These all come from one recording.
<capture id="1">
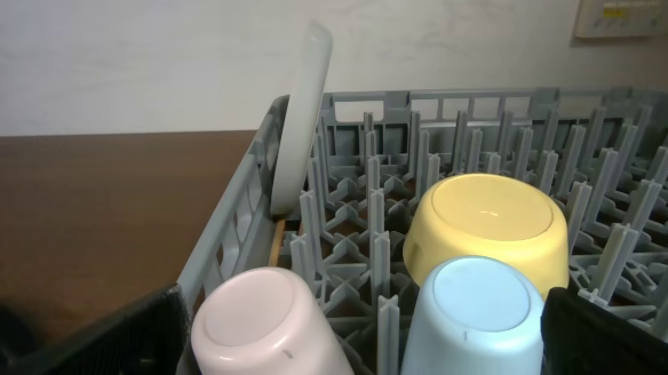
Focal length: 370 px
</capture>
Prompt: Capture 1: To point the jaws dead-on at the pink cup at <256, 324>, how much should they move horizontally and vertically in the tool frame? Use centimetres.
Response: Left 4.8 cm, down 6.1 cm

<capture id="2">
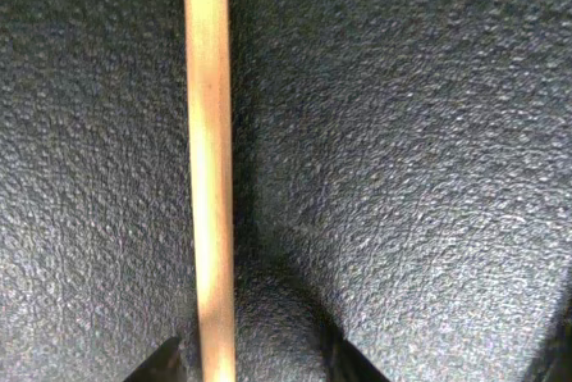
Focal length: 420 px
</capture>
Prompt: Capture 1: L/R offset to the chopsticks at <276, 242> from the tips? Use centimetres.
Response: Left 8.2 cm

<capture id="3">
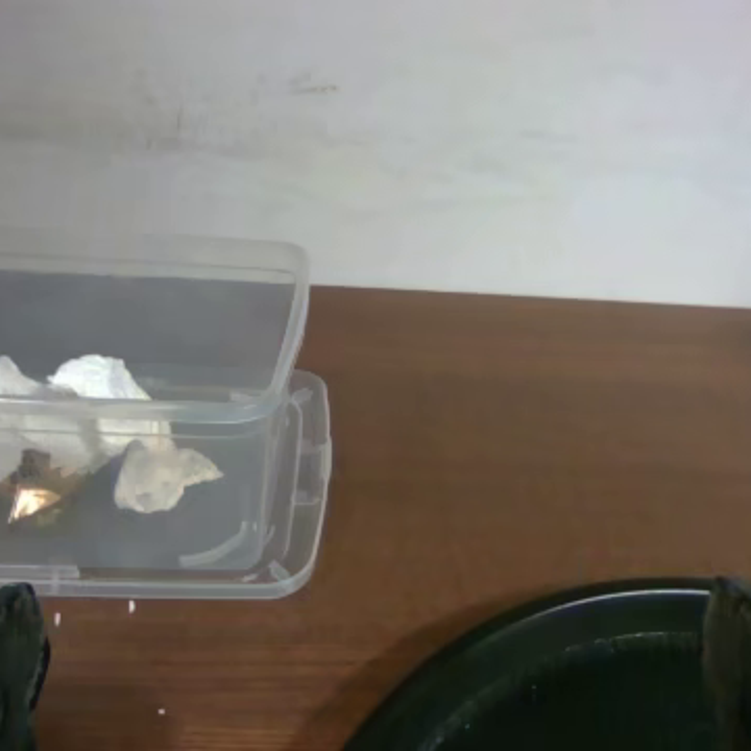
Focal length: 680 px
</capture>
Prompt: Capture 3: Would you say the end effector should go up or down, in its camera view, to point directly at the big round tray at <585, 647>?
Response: Down

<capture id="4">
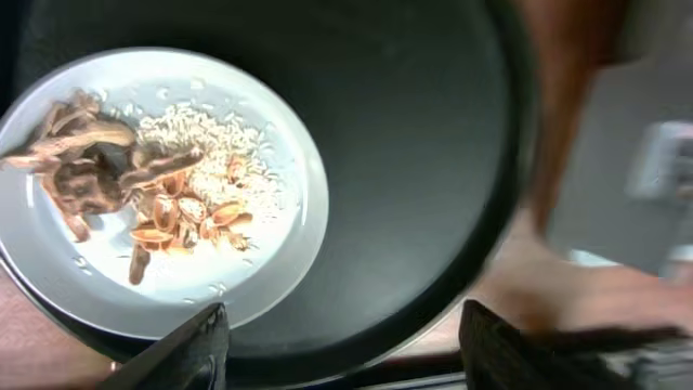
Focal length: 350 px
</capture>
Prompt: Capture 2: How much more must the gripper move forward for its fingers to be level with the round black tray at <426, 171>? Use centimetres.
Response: 0.8 cm

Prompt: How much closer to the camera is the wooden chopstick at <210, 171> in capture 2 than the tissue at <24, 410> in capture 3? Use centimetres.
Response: 17.6 cm

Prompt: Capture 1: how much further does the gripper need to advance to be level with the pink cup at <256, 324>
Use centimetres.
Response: 5.0 cm

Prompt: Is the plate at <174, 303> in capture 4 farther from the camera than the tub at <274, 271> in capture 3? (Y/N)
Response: N

